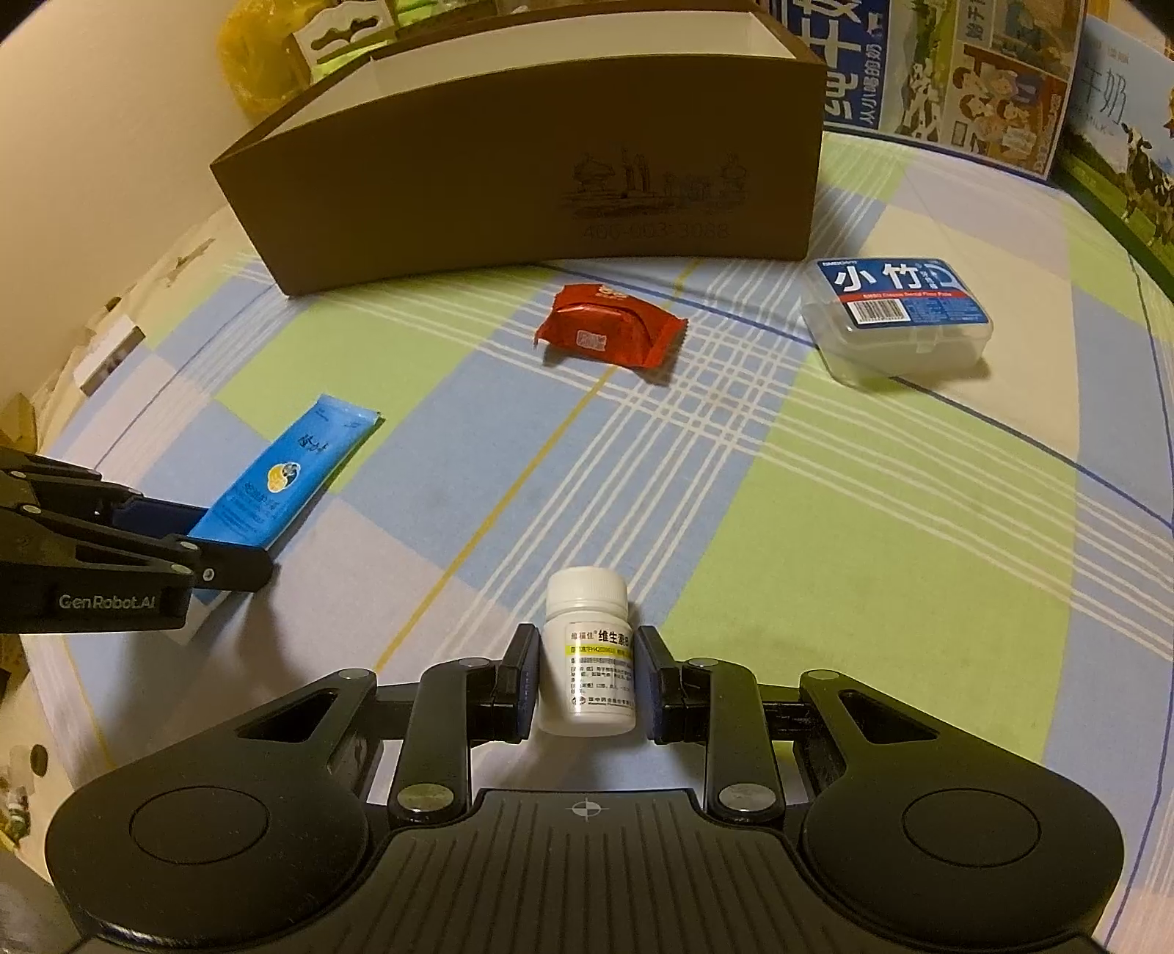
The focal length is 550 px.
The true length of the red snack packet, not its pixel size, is 0.059 meters.
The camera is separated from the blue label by 0.198 meters.
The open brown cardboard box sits 0.240 meters from the camera.
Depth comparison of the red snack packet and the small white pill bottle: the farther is the red snack packet.
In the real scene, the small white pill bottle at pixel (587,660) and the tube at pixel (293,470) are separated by 0.175 meters, point to point.
